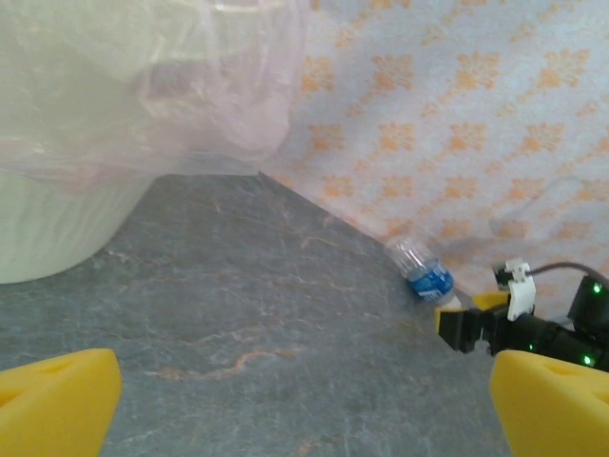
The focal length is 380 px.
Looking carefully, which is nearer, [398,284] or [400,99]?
[400,99]

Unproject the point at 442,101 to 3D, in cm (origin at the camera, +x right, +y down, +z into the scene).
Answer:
(17.9, -16.0, 46.6)

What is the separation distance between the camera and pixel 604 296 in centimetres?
43.2

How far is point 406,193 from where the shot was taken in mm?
590

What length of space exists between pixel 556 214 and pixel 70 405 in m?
0.689

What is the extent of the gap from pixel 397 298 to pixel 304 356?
0.745 feet

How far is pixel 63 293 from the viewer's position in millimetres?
329

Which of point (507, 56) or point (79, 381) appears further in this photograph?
point (507, 56)

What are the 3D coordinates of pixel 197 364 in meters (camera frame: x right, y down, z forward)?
(-0.102, 0.134, 0.371)

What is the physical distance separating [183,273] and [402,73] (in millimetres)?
344

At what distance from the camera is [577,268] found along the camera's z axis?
2.189ft

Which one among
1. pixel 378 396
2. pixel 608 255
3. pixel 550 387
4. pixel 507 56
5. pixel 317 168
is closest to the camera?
pixel 550 387

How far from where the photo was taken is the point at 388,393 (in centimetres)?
50.4

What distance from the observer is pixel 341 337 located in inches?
19.70

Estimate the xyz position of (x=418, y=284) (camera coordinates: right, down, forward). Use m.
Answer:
(0.196, 0.091, 0.620)

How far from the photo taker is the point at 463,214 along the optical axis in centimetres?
61.2

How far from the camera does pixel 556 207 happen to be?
0.578 metres

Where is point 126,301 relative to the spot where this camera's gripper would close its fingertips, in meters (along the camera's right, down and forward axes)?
(-0.169, 0.035, 0.265)

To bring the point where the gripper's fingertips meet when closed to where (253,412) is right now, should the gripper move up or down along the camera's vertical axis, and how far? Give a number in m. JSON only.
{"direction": "down", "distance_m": 0.153}

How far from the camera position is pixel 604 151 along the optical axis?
0.494 meters

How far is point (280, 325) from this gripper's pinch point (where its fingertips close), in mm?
368

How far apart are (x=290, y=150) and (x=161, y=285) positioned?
0.270 metres

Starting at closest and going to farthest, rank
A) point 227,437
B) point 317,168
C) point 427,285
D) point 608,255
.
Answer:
point 227,437, point 317,168, point 427,285, point 608,255

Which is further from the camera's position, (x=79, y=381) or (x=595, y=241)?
(x=595, y=241)

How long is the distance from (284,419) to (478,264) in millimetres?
492

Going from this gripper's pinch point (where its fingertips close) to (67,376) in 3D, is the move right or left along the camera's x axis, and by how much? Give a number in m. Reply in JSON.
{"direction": "left", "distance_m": 0.048}

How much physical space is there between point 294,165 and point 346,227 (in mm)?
138
